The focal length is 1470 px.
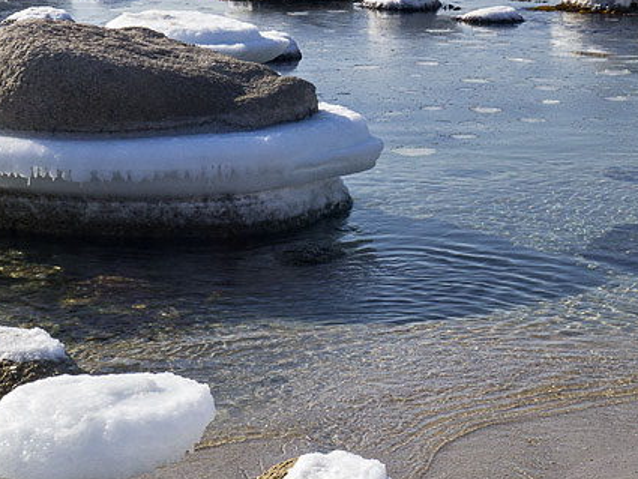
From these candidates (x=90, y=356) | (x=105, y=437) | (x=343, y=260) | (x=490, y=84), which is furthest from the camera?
(x=490, y=84)

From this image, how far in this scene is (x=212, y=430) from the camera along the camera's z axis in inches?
267

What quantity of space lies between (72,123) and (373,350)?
116 inches

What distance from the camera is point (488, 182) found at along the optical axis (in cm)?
1164

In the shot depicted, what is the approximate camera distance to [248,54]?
48.9ft

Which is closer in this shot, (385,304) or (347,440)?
(347,440)

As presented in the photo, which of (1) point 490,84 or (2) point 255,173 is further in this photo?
(1) point 490,84

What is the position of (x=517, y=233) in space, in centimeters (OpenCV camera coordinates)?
(137, -4, 1011)

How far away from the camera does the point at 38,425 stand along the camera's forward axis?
537 cm

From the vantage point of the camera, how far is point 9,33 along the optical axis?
33.6 feet

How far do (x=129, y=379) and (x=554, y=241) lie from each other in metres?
4.79

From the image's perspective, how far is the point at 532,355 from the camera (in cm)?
764

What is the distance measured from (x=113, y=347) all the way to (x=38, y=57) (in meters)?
2.69

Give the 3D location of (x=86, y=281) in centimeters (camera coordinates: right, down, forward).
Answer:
(-141, 26, 907)

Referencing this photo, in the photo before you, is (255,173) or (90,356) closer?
(90,356)

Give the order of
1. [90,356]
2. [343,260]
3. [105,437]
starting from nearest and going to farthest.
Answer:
1. [105,437]
2. [90,356]
3. [343,260]

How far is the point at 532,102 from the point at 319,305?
7.29 meters

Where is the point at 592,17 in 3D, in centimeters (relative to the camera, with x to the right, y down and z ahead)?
(426, -347, 2272)

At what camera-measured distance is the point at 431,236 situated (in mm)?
10057

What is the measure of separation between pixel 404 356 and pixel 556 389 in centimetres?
90

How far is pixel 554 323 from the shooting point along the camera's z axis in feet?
26.8

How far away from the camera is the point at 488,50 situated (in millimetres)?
19092

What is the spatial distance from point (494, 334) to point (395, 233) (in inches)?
88.6
